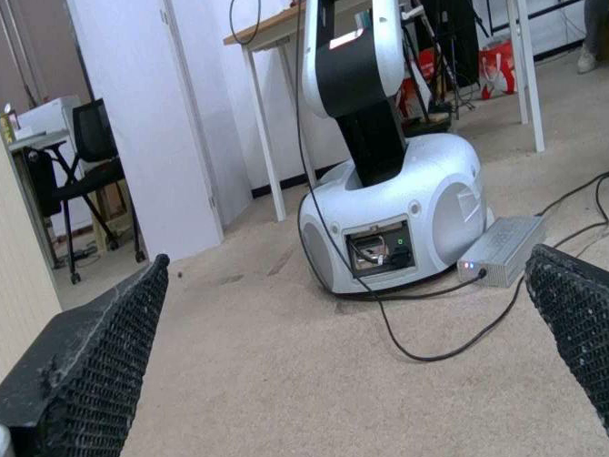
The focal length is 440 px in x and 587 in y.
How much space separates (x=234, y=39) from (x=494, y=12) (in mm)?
2222

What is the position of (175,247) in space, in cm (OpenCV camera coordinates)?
(-59.2, 6.4, 203.5)

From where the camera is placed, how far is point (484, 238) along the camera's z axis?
3.542ft

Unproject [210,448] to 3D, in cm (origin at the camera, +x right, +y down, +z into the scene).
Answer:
(-18.0, 31.5, 84.6)

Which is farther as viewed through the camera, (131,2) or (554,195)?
(131,2)

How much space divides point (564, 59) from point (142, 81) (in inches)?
107.52

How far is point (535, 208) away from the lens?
1.230m

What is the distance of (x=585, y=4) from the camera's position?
8.231 feet

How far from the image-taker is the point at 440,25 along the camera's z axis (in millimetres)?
3363

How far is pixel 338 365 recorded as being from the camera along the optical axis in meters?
0.930

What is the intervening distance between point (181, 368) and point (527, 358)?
0.822 m

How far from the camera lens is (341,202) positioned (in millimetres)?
1097

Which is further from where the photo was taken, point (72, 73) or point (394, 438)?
point (72, 73)

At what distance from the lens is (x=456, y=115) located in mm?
2570

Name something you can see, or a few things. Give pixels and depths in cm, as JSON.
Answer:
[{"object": "grey power box", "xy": [504, 248], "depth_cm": 100.6}]

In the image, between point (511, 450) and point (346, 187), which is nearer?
point (511, 450)

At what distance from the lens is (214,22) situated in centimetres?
237.2

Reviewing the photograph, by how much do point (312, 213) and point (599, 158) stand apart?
3.110 feet
